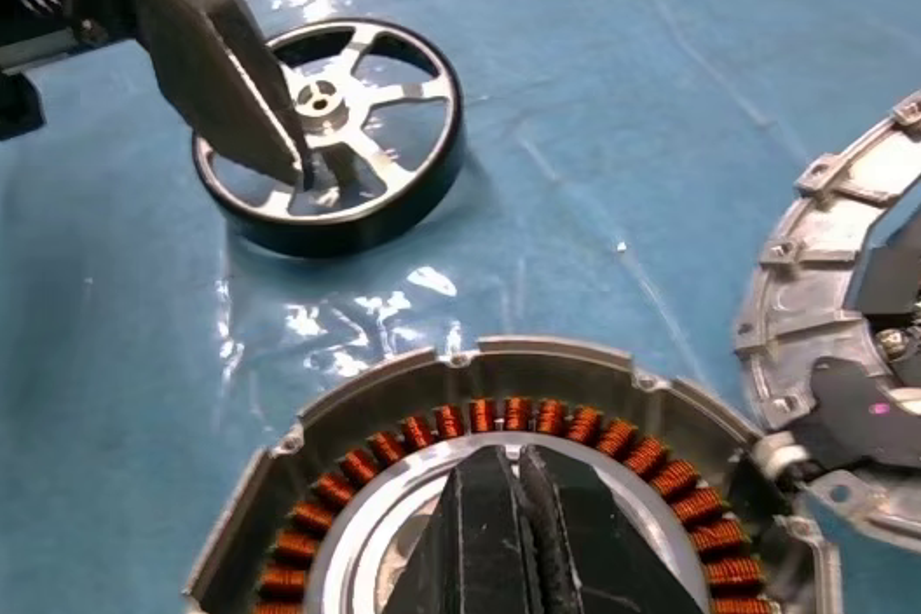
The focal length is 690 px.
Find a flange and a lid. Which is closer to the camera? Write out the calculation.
Flange: pixel (335, 105), depth: about 19.7 cm
Lid: pixel (867, 341), depth: about 10.4 cm
Comparison: 10.4 < 19.7
Closer: lid
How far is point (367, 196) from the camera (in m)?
0.21
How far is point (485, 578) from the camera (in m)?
0.07
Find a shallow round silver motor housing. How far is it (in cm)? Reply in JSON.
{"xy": [370, 538], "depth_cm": 11.1}
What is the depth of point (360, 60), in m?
0.21
